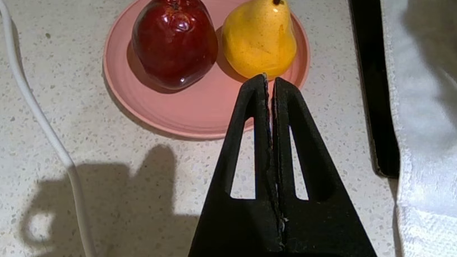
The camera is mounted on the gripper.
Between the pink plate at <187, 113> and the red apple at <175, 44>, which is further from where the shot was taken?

The pink plate.

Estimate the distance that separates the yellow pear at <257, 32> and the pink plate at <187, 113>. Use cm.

9.5 cm.

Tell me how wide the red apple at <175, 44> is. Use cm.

7.4 cm.

